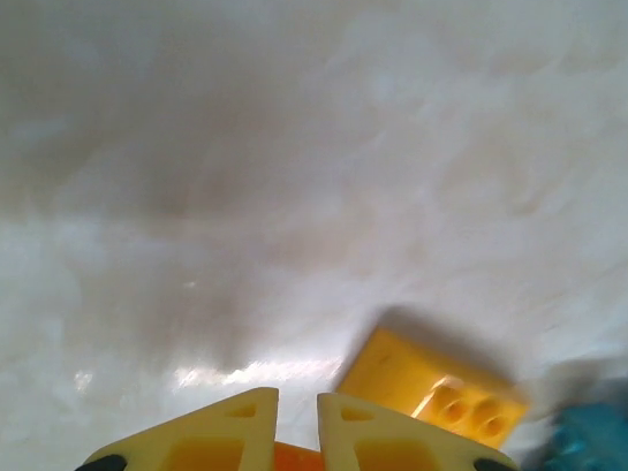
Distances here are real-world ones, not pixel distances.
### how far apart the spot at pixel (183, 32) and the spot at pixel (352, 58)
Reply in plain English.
The real-world distance between the spot at pixel (183, 32) and the spot at pixel (352, 58) is approximately 4.3cm.

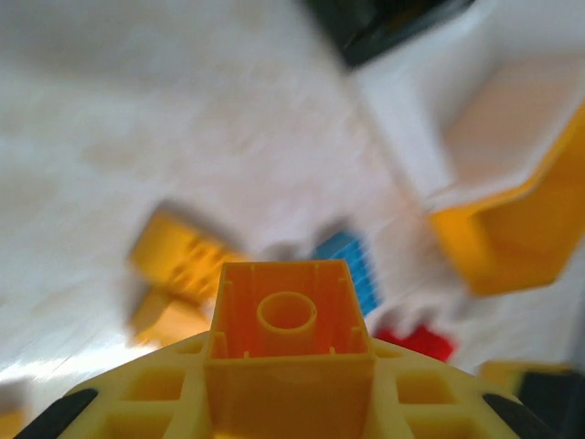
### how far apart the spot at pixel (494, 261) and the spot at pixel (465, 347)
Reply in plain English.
The real-world distance between the spot at pixel (494, 261) and the spot at pixel (465, 347) is approximately 12.8cm.

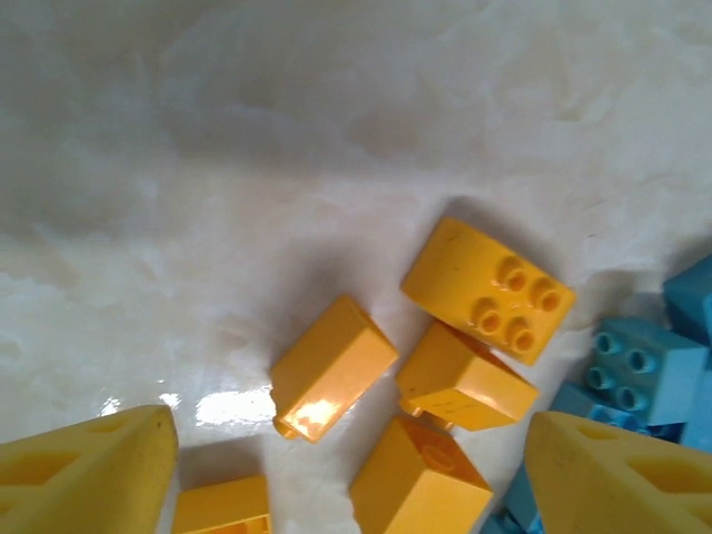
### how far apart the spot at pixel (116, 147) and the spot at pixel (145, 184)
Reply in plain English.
The real-world distance between the spot at pixel (116, 147) and the spot at pixel (145, 184) is approximately 1.3cm.

